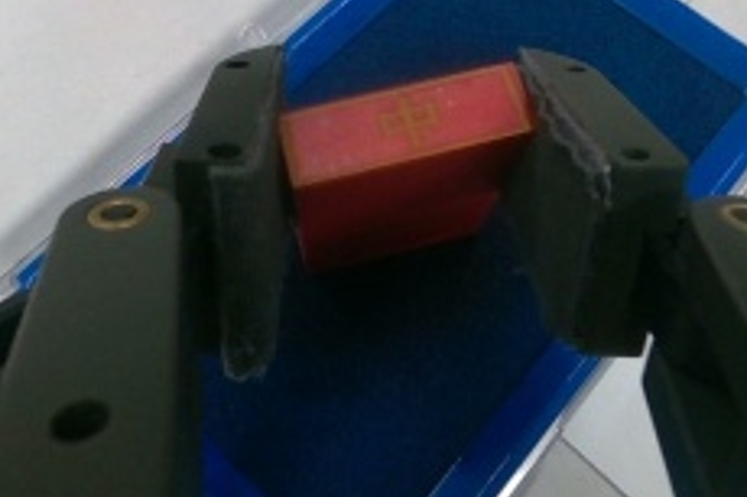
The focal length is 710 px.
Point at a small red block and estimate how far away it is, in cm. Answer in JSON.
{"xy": [404, 157], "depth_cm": 8.2}
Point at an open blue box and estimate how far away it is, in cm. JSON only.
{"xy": [621, 30], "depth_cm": 14.4}
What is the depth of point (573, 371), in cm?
11.7
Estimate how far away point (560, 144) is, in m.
0.083
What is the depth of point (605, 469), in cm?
12.5
